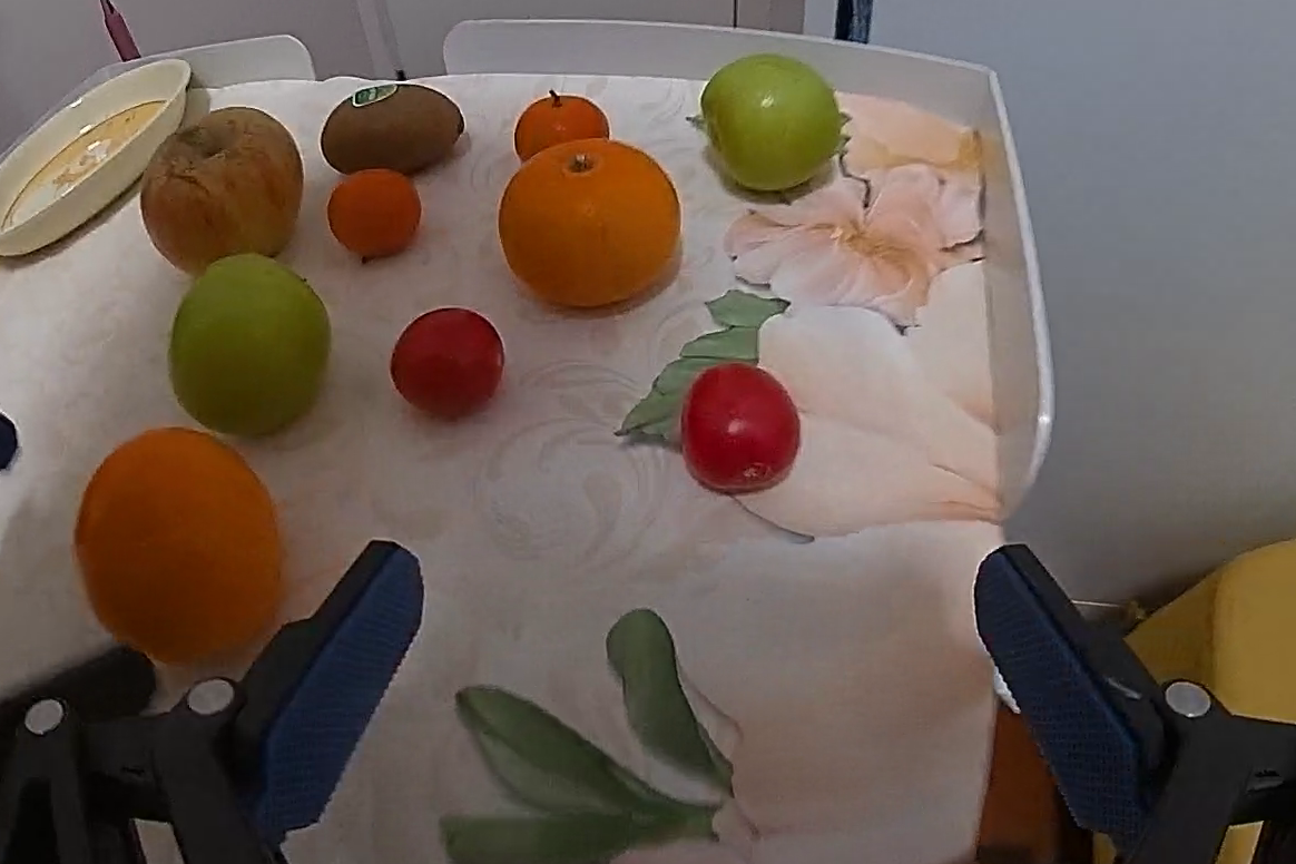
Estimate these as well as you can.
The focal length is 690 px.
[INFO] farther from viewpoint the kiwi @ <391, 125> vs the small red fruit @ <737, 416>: kiwi
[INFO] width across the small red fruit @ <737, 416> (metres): 0.029
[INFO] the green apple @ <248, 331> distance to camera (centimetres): 16.0
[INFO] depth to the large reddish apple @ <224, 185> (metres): 0.200
